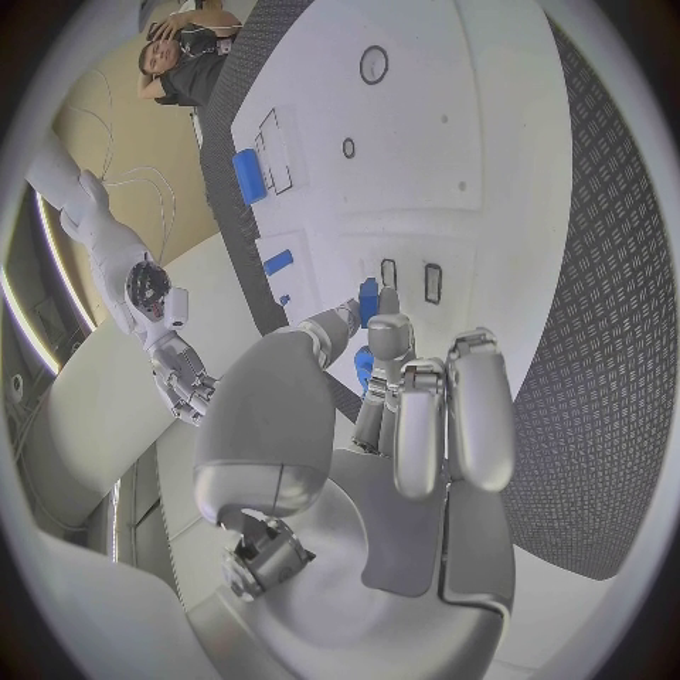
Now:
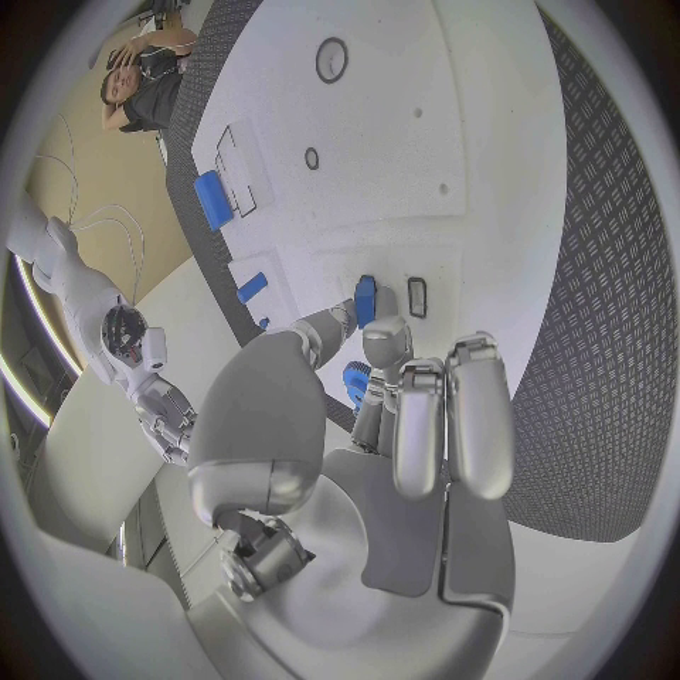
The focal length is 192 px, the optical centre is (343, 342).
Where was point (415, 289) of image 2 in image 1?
[432, 276]
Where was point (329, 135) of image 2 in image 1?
[366, 129]
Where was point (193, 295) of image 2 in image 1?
[214, 271]
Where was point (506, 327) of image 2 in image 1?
[513, 322]
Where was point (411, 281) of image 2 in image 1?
[428, 267]
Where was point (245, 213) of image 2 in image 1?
[280, 190]
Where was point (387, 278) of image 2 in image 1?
[407, 263]
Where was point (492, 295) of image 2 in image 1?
[501, 289]
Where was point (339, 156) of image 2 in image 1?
[373, 149]
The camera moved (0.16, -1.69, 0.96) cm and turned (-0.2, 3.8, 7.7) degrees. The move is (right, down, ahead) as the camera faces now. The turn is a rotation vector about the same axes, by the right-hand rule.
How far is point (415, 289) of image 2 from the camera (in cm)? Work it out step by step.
Same point in image 1: (432, 276)
Lens distortion: too large to triangulate
Estimated depth ≈ 11.1 cm
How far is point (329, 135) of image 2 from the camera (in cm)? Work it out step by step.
Same point in image 1: (366, 129)
Lens distortion: too large to triangulate
Estimated depth ≈ 8.7 cm
